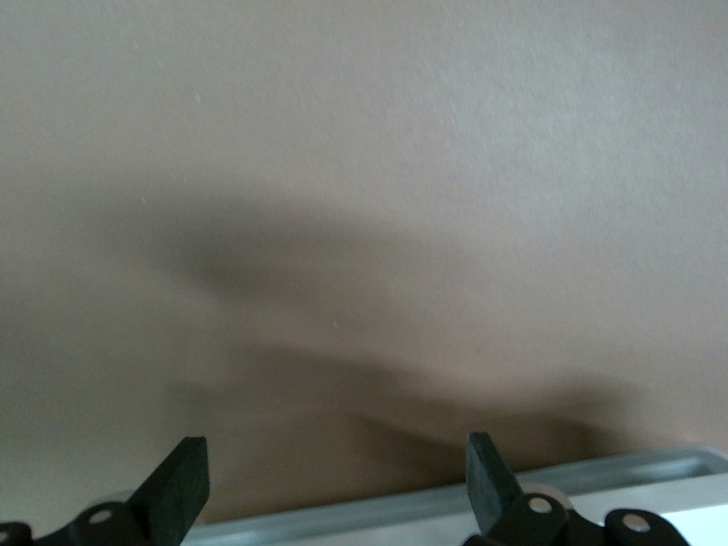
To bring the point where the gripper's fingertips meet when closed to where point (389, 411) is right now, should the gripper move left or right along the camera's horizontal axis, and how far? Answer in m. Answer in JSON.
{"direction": "right", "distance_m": 0.021}

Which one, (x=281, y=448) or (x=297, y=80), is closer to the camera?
(x=297, y=80)

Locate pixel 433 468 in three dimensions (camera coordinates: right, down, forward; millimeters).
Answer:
(34, 96, 222)

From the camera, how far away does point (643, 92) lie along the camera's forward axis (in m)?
0.18

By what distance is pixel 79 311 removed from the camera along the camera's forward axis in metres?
0.21

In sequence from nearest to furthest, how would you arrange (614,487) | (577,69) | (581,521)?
(581,521) < (577,69) < (614,487)

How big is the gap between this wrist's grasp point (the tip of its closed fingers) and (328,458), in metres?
0.07

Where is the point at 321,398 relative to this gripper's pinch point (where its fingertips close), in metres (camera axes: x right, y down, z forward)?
(-0.012, -0.003, 0.052)

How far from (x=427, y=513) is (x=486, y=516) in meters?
0.10

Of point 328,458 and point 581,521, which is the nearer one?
point 581,521

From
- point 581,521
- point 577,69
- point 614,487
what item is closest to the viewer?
point 581,521

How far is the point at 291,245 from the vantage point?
0.653ft

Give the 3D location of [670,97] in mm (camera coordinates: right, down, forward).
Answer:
(122, -73, 176)

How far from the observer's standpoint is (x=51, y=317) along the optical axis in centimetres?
21.4

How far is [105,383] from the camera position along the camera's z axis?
221 mm

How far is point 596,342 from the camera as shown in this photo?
0.20 m

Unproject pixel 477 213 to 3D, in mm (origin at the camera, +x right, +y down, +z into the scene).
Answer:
(47, -28, 191)

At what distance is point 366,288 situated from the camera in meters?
0.20

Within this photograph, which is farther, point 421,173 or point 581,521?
point 421,173

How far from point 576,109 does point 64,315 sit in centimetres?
25.1

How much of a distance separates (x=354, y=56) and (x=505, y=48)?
0.06 metres

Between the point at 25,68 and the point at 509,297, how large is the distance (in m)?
0.23

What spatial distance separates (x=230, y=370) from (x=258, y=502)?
77mm

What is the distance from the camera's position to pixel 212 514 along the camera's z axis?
0.24 metres

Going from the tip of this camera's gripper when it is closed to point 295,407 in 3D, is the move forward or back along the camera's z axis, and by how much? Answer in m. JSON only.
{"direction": "forward", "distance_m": 0.054}

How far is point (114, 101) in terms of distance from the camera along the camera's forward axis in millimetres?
188

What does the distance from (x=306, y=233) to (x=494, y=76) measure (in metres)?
0.10
